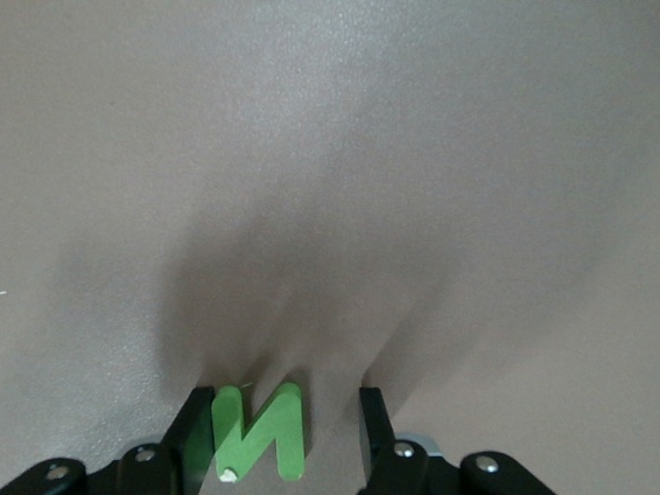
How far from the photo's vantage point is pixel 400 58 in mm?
143

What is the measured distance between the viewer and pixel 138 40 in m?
0.137

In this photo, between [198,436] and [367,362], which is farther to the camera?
[367,362]

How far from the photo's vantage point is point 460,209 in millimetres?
152

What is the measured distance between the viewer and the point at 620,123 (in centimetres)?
15.1

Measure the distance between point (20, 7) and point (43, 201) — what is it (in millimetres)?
59

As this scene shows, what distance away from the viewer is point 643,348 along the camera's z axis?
0.538 ft

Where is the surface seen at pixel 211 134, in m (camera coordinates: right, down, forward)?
(-0.038, -0.036, 0.143)

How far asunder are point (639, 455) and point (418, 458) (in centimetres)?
11.3

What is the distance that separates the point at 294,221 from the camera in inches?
5.85

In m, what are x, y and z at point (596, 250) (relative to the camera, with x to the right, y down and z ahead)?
(0.092, 0.001, 0.157)

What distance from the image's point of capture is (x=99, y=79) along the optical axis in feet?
0.451

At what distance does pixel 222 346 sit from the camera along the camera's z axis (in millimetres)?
153

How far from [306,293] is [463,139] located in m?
0.073

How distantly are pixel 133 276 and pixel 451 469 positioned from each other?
11.2cm

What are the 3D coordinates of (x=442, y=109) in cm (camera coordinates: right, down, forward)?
(3.6, -4.5, 14.7)

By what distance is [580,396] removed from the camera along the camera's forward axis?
0.165m

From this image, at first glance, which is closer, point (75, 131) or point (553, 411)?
point (75, 131)

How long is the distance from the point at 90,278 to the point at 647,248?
0.624 ft
